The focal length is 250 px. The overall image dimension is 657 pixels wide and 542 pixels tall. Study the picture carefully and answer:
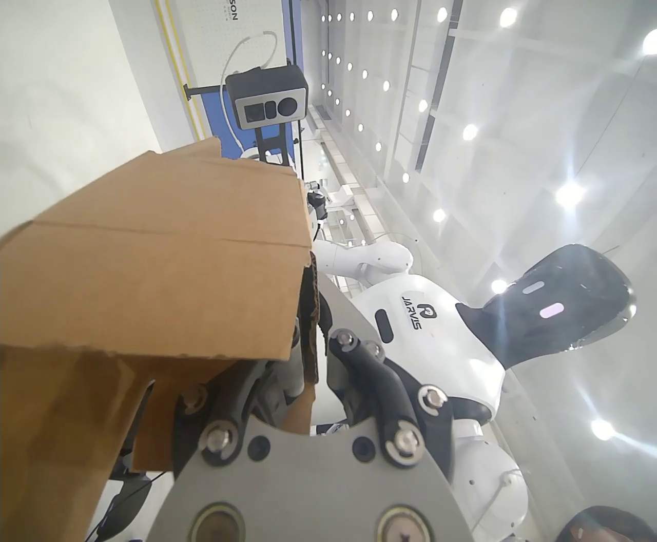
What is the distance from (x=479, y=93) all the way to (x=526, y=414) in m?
5.503

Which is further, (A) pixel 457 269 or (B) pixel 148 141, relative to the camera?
(A) pixel 457 269

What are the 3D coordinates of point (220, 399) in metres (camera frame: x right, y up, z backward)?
(-0.027, -0.036, -0.070)

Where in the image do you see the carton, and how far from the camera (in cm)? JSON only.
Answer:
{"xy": [154, 256], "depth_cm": 8.0}

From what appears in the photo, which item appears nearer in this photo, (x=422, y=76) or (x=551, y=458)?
(x=551, y=458)

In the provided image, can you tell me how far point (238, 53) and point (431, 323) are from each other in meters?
3.054

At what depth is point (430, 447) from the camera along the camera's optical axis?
2.37 inches

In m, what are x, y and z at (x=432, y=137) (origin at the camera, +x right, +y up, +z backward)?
(2.432, 2.816, -4.898)

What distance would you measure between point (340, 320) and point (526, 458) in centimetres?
618.0

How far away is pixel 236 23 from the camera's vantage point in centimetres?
209.8

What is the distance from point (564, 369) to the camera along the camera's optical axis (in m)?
3.371

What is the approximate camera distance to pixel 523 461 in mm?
3971

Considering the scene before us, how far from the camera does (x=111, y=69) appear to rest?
0.407 meters

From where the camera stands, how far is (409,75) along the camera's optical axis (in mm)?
4851

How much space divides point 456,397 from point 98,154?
2.232 feet

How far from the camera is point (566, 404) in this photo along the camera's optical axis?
10.986 feet

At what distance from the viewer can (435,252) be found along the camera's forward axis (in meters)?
5.433

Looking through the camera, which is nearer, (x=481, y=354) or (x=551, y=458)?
(x=481, y=354)
